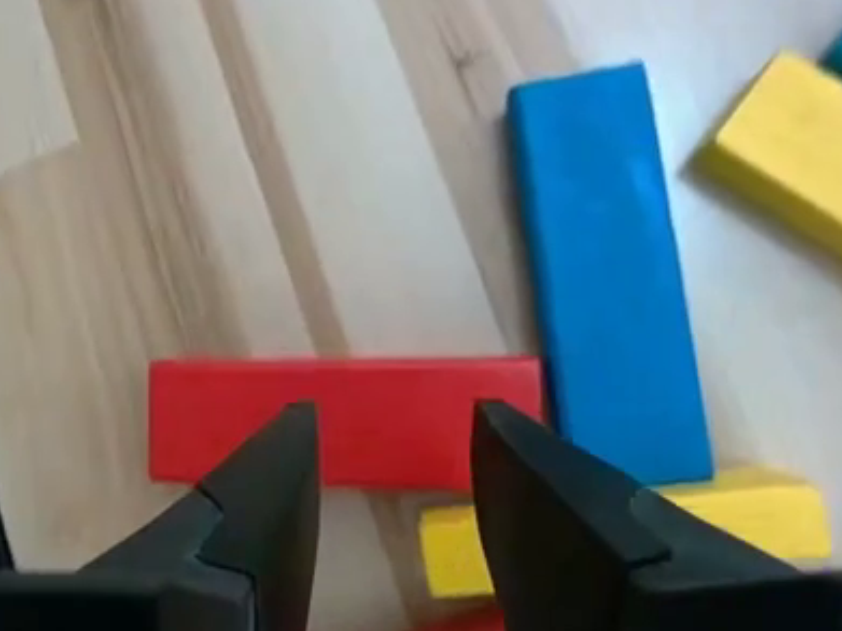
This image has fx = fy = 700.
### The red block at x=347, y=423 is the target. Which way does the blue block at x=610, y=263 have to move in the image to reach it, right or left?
left

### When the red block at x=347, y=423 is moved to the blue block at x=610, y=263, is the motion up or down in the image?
up

